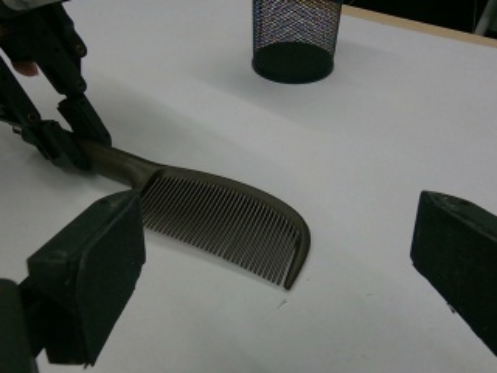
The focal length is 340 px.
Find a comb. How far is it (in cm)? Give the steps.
Location: (205, 210)
Opposite edges: (174, 238), (203, 172)
Size in pixels = sqrt((203 - 174)**2 + (238 - 172)**2) = 72 px
Actual size ~ 4.6 cm
Distance from the camera = focal length * actual size / size in pixels = 340 * 4.6 / 72 = 21.7 cm
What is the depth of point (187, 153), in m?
0.25
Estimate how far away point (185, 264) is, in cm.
18.4
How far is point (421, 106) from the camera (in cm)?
28.8
